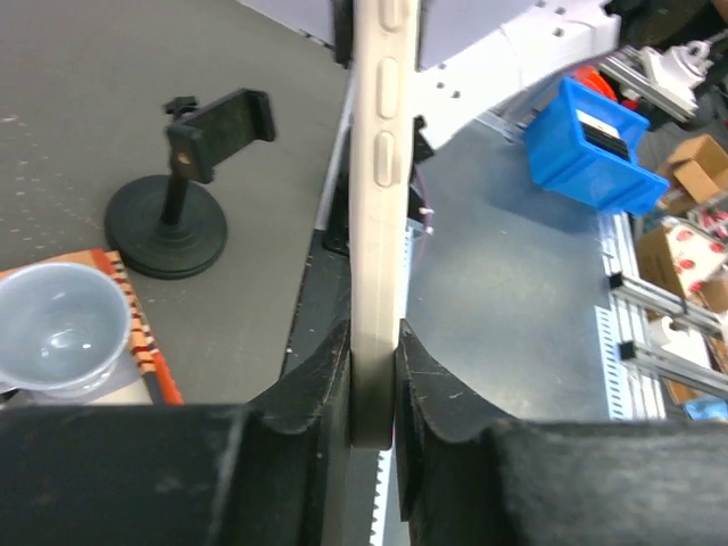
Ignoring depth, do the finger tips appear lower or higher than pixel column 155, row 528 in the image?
higher

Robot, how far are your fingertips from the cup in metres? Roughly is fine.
0.30

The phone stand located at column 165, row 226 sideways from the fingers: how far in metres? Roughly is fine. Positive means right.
-0.20

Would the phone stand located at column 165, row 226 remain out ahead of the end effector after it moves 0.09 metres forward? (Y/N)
Y

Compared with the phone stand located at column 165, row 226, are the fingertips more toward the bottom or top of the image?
bottom

